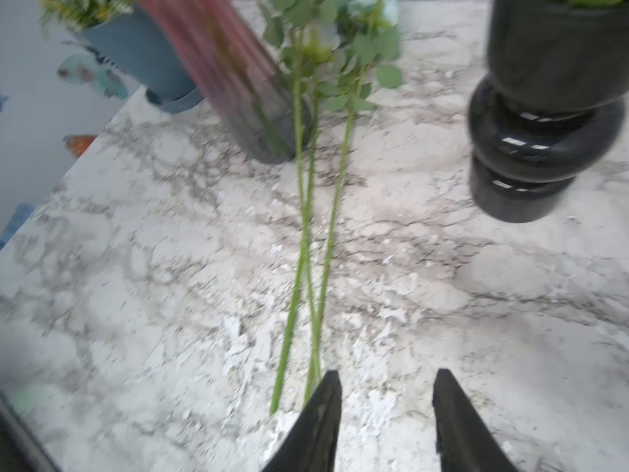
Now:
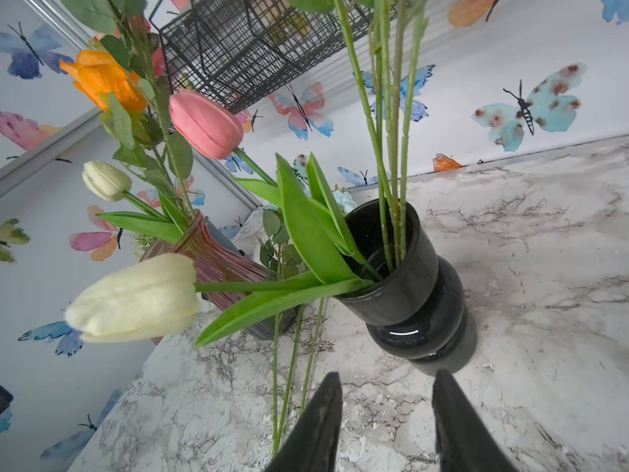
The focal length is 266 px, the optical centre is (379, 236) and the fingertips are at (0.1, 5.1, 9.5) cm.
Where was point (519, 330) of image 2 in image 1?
[614, 187]
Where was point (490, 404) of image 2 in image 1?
[574, 253]
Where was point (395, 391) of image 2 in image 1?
[454, 232]
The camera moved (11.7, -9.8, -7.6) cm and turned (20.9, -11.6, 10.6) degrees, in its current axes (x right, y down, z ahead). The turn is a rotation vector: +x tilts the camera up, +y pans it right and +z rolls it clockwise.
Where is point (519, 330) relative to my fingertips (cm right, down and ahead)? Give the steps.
In image 1: (614, 187)
Lens distortion: small
Without the rotation = (614, 187) rotated by (-20.9, 11.6, -10.6) degrees = (713, 228)
Disparity in x = 713 − 519 = 194 px
Pixels from centre = 713 − 379 = 334 px
Depth = (focal length × move right − pixels from centre × move ahead) ÷ disparity = (266 × 11.7 − 334 × (-7.6)) ÷ 194 = (3112.2 − (-2538.4)) ÷ 194 = 5650.6 ÷ 194 = 29.1 cm
Right of the camera ≈ 15.3 cm
Down from the camera ≈ 9.6 cm
Offset = (right, down, depth) − fingertips = (15.3, 9.6, 29.1) − (0.1, 5.1, 9.5) = (15.2, 4.5, 19.6) cm
Is that point where the fingertips would close? no
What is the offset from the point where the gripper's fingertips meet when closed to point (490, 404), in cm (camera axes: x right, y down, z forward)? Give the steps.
In image 1: (574, 253)
Lens distortion: small
Without the rotation = (574, 253) rotated by (-20.9, 11.6, -10.6) degrees = (704, 317)
Disparity in x = 704 − 490 = 214 px
Pixels from centre = 704 − 379 = 325 px
Depth = (focal length × move right − pixels from centre × move ahead) ÷ disparity = (266 × 11.7 − 325 × (-7.6)) ÷ 214 = (3112.2 − (-2470)) ÷ 214 = 5582.2 ÷ 214 = 26.1 cm
Right of the camera ≈ 10.9 cm
Down from the camera ≈ 15.4 cm
Offset = (right, down, depth) − fingertips = (10.9, 15.4, 26.1) − (0.1, 5.1, 9.5) = (10.8, 10.3, 16.6) cm
Is that point where the fingertips would close? no
